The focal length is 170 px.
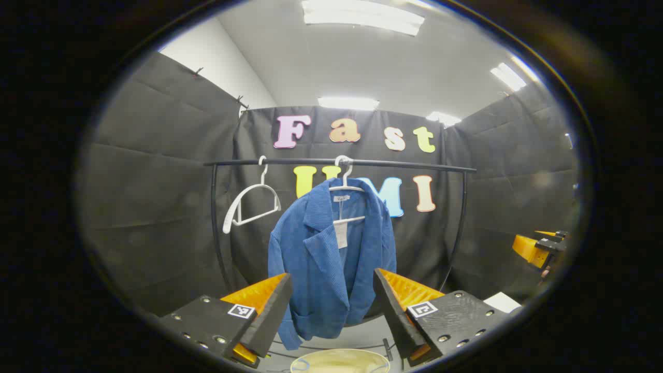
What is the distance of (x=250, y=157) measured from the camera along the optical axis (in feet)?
4.104

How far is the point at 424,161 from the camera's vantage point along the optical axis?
1.264 metres

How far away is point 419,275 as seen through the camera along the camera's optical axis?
1.075 m

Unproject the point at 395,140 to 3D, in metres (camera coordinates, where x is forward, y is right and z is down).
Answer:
(1.290, 0.559, -0.474)

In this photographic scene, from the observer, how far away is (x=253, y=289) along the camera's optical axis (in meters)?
0.100

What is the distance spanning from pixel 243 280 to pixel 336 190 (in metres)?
1.342

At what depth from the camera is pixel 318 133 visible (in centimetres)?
129.1

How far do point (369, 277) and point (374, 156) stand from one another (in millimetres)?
1045

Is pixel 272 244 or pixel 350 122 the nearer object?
pixel 272 244

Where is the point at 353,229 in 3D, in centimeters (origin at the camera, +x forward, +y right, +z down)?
(49.8, 7.2, 14.2)

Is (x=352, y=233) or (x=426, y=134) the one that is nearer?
(x=352, y=233)

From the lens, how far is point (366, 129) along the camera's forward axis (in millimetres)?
1301

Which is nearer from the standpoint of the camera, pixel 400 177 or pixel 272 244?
pixel 272 244

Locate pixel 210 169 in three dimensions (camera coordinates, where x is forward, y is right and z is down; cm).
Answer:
(98.3, -89.4, -16.5)

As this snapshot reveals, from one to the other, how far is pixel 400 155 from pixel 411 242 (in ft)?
2.666

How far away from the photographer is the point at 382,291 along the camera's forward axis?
10.7 cm

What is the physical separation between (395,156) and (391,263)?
0.995 meters

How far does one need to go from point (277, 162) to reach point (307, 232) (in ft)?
0.858

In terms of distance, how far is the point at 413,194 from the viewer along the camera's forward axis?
3.751 ft

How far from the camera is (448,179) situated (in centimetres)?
110.2

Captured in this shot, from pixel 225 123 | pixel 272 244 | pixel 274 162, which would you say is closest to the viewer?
pixel 272 244

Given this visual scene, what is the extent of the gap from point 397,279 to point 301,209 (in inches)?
11.19

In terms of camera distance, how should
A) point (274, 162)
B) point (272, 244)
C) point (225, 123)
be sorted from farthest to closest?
1. point (225, 123)
2. point (274, 162)
3. point (272, 244)
